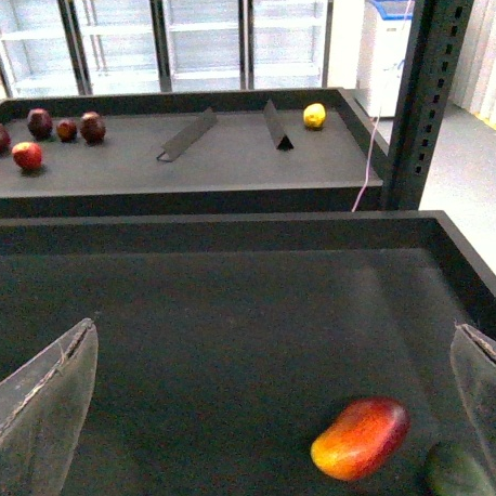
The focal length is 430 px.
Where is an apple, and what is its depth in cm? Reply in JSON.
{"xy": [27, 154], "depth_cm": 112.5}
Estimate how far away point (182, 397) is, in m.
0.55
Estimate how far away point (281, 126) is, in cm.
128.6
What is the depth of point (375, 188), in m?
0.88
